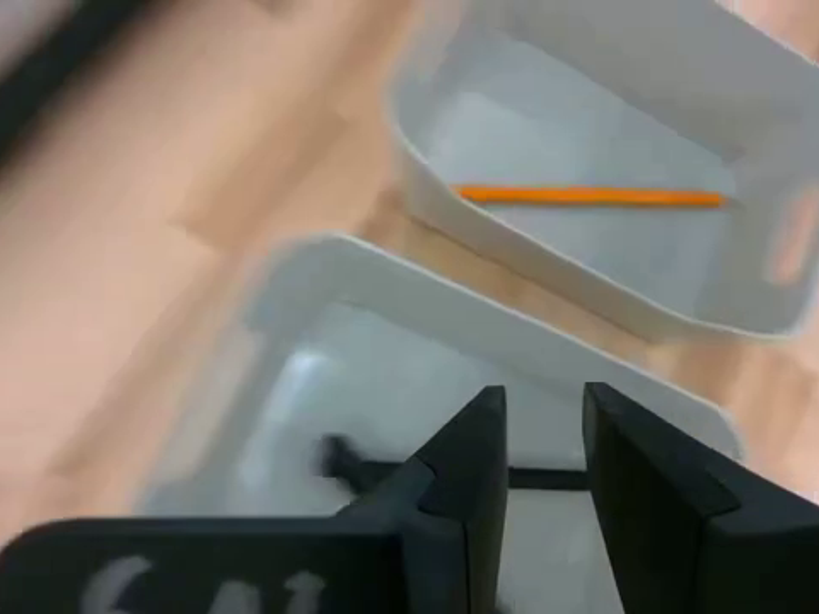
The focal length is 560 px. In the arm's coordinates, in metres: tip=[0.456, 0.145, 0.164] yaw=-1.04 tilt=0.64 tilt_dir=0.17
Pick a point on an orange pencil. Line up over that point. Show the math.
Orange pencil: at (517, 195)
Where the gripper would land: (428, 433)
Gap right in the picture ≈ 0.040 m
Gap up in the picture ≈ 0.120 m
Picture right, in the arm's axes = (cos(yaw), sin(yaw)) = (cos(-1.04), sin(-1.04)) = (0.506, -0.862)
Picture up, in the arm's axes = (-sin(yaw), cos(yaw)) = (0.862, 0.506)
Move = gap right × picture right + gap up × picture up = 0.040 × (0.506, -0.862) + 0.120 × (0.862, 0.506) = (0.124, 0.026) m
Target = tip + move = (0.456, 0.145) + (0.124, 0.026) = (0.580, 0.171) m
Distance to move = √(0.124² + 0.026²) = 0.127 m
Lined up to begin with (within 0.02 m)? 0.127 ≥ 0.02, so no
